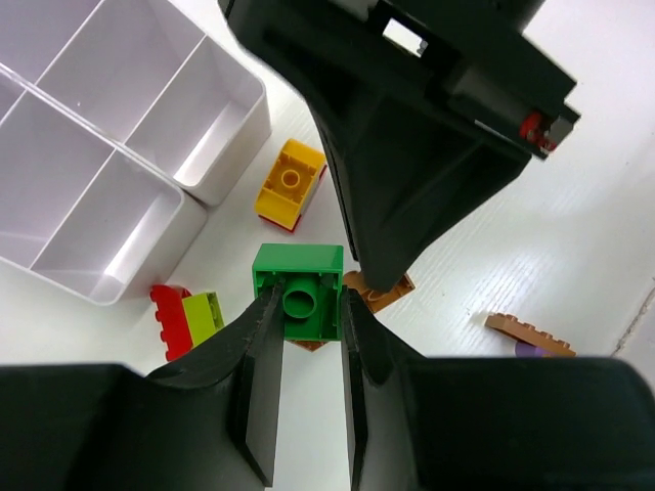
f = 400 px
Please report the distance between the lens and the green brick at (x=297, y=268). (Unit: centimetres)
around 13.7 cm
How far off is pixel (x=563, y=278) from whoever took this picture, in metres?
around 0.350 m
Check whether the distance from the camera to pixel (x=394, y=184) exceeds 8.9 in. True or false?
false
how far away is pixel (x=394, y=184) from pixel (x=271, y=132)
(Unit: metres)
around 0.241 m
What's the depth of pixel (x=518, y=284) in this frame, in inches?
around 13.7 in
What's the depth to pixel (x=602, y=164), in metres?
around 0.363 m
